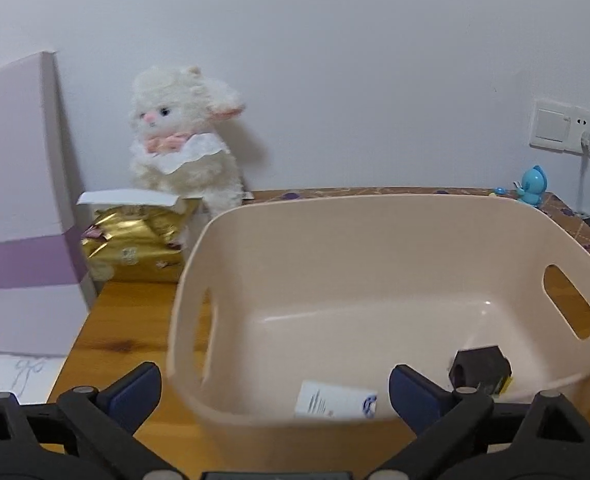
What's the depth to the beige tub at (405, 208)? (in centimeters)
31.6 centimeters
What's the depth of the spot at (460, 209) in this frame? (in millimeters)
316 millimeters
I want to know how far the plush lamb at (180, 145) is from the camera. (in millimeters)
461 millimeters
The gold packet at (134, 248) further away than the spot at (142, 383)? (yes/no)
yes
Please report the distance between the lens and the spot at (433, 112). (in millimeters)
558 millimeters
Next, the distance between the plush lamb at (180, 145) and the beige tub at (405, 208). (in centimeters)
29.2 centimeters
